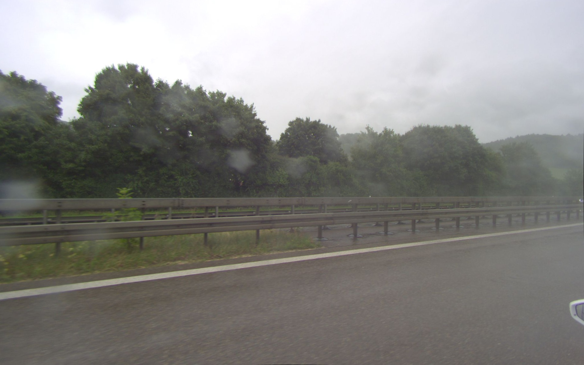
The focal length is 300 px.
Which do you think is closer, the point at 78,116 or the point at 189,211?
the point at 189,211

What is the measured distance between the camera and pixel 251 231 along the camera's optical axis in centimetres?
795

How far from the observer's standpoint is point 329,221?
8.06m

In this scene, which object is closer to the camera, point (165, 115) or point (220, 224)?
point (220, 224)

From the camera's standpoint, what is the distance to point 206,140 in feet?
96.4

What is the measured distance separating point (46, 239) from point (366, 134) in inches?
1682

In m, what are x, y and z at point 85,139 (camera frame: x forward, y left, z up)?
(24.67, 17.21, 3.55)

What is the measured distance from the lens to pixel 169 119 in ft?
88.1

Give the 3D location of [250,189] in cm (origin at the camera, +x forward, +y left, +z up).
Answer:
(3171, 460, -44)

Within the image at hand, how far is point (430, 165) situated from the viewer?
46530 mm

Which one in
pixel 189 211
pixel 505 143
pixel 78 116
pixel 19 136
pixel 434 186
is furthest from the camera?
pixel 505 143

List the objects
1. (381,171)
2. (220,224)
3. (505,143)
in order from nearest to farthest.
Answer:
1. (220,224)
2. (381,171)
3. (505,143)

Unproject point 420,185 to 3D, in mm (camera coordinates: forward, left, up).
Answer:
(45343, -19118, -179)

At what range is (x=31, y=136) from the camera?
22.7m

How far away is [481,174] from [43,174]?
6129 centimetres

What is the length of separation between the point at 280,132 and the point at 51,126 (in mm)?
27501

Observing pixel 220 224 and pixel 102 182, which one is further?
pixel 102 182

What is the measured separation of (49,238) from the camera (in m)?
5.10

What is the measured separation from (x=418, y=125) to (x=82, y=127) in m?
45.1

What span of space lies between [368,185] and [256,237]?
3456cm

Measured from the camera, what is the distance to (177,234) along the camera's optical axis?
7.20 meters

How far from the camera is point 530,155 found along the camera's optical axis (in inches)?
2431

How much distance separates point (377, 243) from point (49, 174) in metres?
26.9
